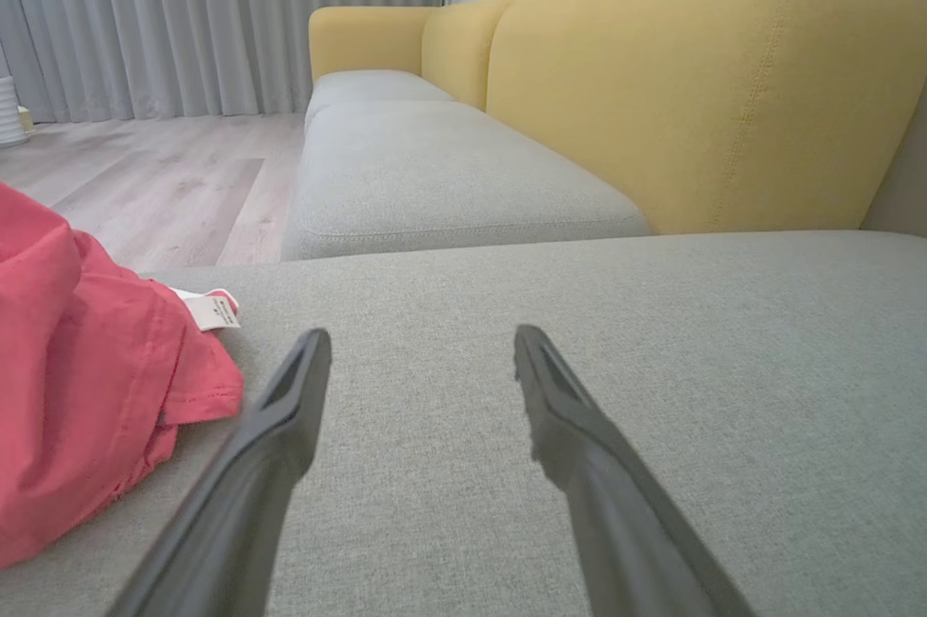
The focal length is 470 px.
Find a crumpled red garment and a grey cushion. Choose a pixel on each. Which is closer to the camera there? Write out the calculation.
Crumpled red garment: at (10, 387), depth ≈ 18.3 cm
Grey cushion: at (715, 347), depth ≈ 32.1 cm
Comparison: 18.3 < 32.1
Closer to the camera: crumpled red garment
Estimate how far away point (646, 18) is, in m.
0.769
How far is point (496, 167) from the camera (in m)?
0.791
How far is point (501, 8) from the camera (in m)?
1.518
